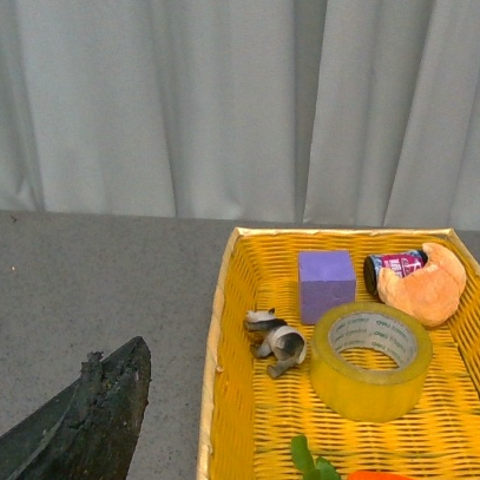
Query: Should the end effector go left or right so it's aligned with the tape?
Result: right
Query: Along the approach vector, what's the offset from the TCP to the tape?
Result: 21.3 cm
